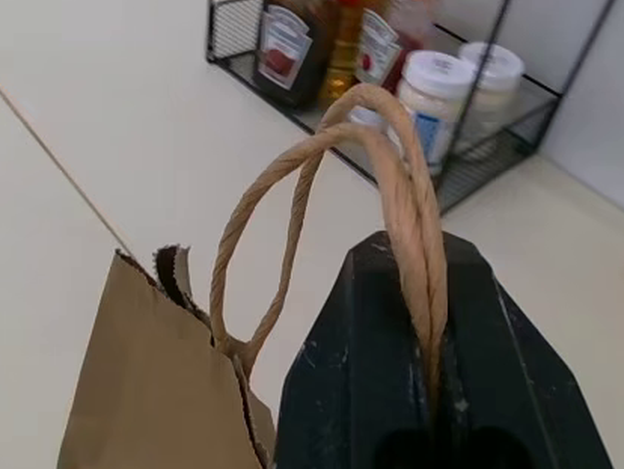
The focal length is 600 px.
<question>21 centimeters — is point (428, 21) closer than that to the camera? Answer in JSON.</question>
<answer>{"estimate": false}</answer>
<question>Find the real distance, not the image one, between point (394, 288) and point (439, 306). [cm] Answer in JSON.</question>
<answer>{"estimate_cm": 0.6}</answer>
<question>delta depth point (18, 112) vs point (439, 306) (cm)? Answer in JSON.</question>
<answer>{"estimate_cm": 43.1}</answer>
